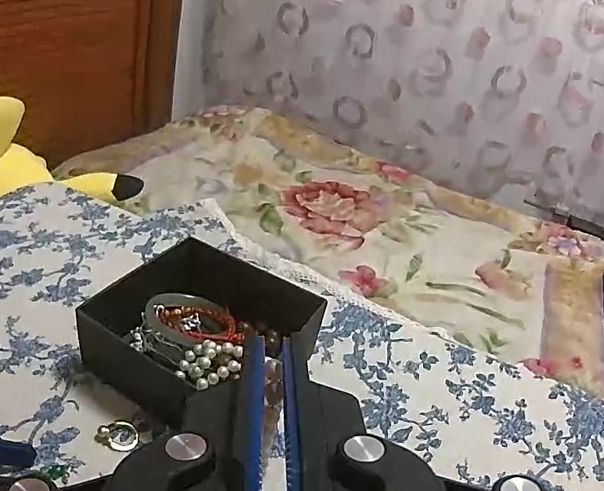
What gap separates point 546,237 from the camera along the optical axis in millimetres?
1271

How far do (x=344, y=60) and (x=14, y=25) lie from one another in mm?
1482

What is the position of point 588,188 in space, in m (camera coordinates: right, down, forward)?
(1.219, -0.227, 1.878)

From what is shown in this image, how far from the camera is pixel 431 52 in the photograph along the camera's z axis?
1.923m

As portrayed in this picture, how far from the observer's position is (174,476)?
0.237 ft

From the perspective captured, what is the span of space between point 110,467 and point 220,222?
29.83 inches

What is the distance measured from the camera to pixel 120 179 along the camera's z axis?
83.6cm

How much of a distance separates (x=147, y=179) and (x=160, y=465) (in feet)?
3.539

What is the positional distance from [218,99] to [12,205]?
2013 millimetres

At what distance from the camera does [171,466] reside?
74 millimetres

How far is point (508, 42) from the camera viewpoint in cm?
178.7

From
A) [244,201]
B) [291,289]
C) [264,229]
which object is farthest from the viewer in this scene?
[244,201]

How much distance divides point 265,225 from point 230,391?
0.995 metres

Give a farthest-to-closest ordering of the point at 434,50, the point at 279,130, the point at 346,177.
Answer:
the point at 434,50 > the point at 279,130 > the point at 346,177

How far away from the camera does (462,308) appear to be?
3.152 feet

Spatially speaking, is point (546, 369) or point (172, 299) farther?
point (546, 369)

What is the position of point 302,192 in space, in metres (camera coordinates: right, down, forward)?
(0.002, -0.135, 1.275)

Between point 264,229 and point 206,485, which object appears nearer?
point 206,485

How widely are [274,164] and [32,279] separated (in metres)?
1.016

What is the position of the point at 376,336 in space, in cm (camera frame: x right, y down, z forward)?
(6.5, 7.8, 42.5)

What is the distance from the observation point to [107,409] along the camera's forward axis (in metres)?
0.311

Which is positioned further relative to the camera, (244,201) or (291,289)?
(244,201)

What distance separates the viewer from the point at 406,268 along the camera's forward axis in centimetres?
105.9
